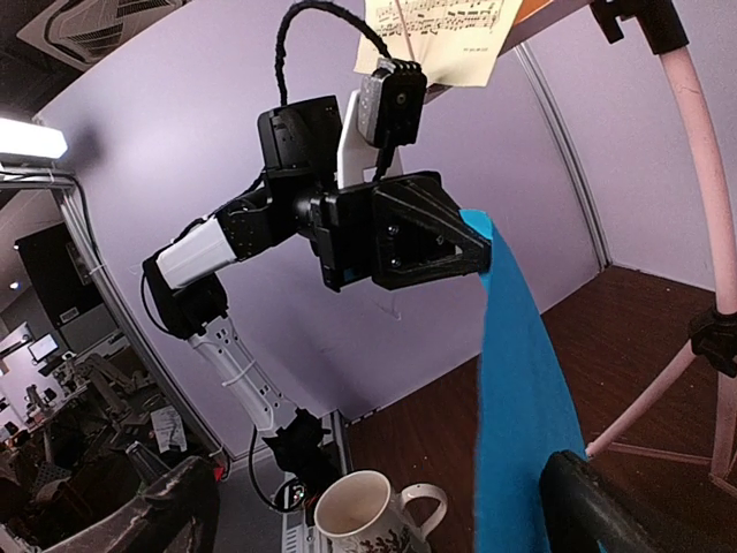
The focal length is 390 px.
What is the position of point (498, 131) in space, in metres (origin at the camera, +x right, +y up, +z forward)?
(0.263, 0.300, 0.763)

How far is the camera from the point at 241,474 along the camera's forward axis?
2.428 feet

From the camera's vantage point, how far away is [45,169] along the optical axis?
0.537 m

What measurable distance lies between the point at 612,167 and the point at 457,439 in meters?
0.606

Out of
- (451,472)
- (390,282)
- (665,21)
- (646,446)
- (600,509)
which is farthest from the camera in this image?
(451,472)

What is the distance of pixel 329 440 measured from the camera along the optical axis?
72.5 cm

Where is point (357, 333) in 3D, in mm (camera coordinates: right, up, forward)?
(-33, -123, 800)

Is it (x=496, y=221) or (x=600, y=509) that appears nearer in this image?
(x=600, y=509)

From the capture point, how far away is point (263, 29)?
0.644 m

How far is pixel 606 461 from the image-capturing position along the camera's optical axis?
38.9cm

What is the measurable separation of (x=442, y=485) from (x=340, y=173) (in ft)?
1.507

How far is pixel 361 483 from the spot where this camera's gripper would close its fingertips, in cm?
36.5

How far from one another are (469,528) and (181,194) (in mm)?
737

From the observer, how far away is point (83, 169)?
636 millimetres

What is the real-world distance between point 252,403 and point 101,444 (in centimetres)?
352.8

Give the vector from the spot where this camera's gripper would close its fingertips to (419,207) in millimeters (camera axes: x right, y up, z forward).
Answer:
(24, 92, 126)

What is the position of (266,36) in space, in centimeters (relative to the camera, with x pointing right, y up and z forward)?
(-20.9, 46.4, 64.8)

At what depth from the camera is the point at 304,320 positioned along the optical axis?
30.61 inches

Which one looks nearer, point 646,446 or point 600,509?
point 600,509

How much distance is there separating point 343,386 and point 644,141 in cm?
77.4

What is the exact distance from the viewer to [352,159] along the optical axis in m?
0.245

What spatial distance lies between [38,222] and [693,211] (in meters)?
1.314

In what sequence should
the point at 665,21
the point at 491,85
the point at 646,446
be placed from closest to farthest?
the point at 665,21, the point at 646,446, the point at 491,85

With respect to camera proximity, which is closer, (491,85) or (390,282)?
(390,282)

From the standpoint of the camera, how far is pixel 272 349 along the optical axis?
779 mm

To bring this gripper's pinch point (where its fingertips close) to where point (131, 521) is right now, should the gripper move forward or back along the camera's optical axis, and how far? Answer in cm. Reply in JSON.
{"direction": "back", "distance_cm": 3.6}

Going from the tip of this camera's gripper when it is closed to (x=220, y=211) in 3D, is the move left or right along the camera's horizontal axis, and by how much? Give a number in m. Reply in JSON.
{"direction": "left", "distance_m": 0.151}
